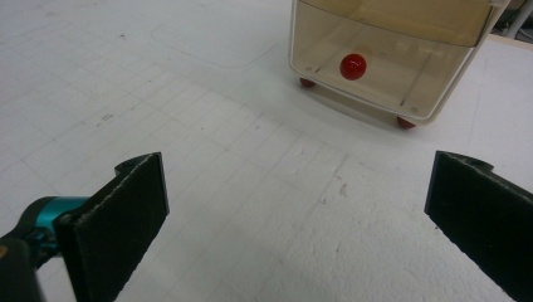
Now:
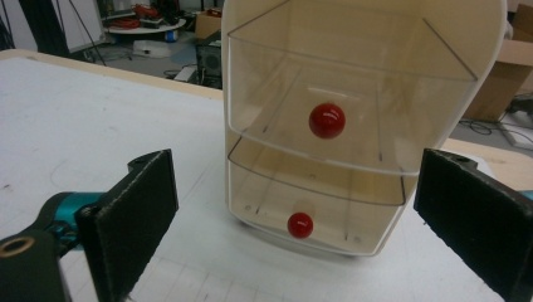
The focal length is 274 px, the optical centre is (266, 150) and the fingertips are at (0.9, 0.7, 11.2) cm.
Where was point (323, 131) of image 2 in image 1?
out of view
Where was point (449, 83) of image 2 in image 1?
out of view
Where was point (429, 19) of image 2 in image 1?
out of view
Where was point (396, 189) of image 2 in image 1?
[477, 22]
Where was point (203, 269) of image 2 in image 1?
[258, 110]
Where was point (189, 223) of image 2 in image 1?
[254, 78]
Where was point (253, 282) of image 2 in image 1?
[300, 127]
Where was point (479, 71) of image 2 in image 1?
out of view
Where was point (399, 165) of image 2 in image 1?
out of view
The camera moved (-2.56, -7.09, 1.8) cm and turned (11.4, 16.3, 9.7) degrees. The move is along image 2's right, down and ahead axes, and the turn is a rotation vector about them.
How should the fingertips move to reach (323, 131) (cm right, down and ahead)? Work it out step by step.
Match in image 1: out of view, so can't triangulate
Depth by eye ~ 14.5 cm
Right of the camera = (x - centre x) * depth / focal length = (323 - 266) * 14.5 / 274 = 3.0 cm
Down from the camera = (y - centre y) * depth / focal length = (131 - 150) * 14.5 / 274 = -1.0 cm
From the fingertips = (right, down, depth) - fingertips = (3.0, -1.0, 14.5) - (0.9, 0.7, 11.2) = (2.1, -1.7, 3.3) cm
Would closing now pinch that exact spot? no
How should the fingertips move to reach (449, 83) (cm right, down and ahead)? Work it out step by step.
Match in image 1: out of view, so can't triangulate
Depth by eye ~ 13.3 cm
Right of the camera = (x - centre x) * depth / focal length = (449 - 266) * 13.3 / 274 = 8.9 cm
Down from the camera = (y - centre y) * depth / focal length = (83 - 150) * 13.3 / 274 = -3.3 cm
From the fingertips = (right, down, depth) - fingertips = (8.9, -3.3, 13.3) - (0.9, 0.7, 11.2) = (8.0, -4.0, 2.1) cm
Would closing now pinch that exact spot? no
